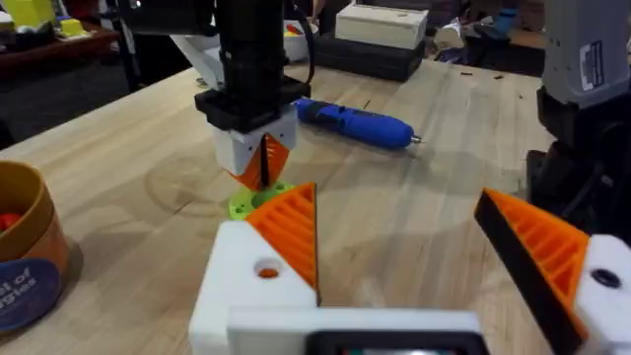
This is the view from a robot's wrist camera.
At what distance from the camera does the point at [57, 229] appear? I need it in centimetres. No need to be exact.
31 centimetres

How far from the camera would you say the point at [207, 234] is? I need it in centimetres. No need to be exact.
40 centimetres

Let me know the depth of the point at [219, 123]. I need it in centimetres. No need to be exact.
33 centimetres

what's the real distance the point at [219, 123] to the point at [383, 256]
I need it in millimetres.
213 millimetres

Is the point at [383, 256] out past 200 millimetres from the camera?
yes

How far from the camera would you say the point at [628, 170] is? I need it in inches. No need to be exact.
14 inches

